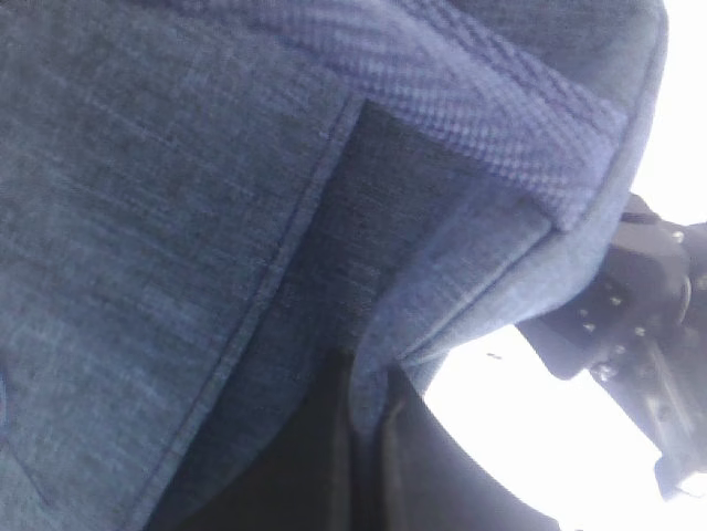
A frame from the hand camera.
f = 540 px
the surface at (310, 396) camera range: 95 mm
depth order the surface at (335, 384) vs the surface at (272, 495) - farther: the surface at (335, 384)
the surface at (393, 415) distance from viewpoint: 89 mm
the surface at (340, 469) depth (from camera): 75 mm
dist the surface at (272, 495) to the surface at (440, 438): 27 mm
